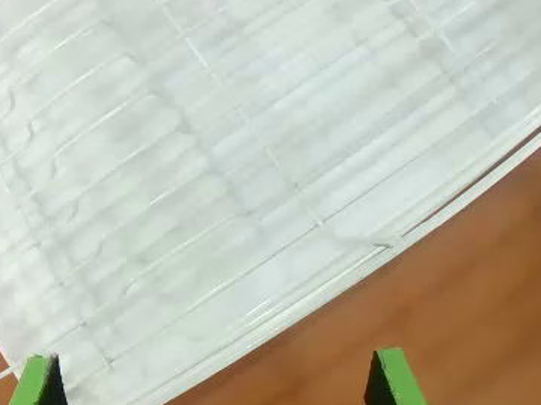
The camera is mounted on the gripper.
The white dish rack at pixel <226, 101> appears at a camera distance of 30 cm.
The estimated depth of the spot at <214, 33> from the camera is 31 cm.
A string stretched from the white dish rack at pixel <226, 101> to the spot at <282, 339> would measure 14 cm.
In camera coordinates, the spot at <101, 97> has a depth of 31 cm.
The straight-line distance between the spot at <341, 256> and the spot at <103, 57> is 18 cm.
